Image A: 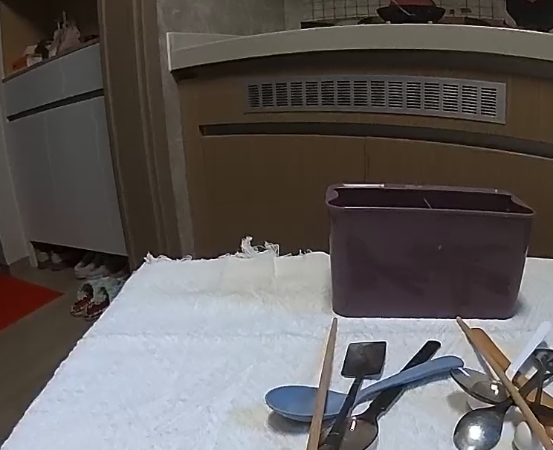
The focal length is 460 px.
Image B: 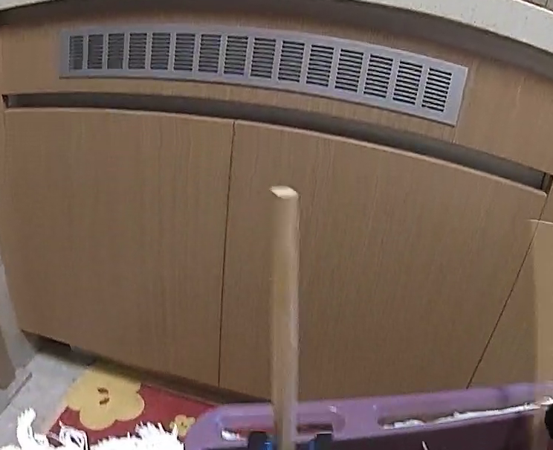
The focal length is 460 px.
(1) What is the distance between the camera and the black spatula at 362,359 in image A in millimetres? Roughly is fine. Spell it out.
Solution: three hundred forty-four millimetres
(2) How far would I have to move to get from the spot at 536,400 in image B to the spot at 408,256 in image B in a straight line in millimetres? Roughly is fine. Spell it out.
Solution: four hundred seventy-one millimetres
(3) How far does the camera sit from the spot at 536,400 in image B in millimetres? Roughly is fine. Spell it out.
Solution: one hundred eighty millimetres
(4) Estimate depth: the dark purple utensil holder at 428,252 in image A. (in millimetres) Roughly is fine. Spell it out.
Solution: three hundred eighty-four millimetres
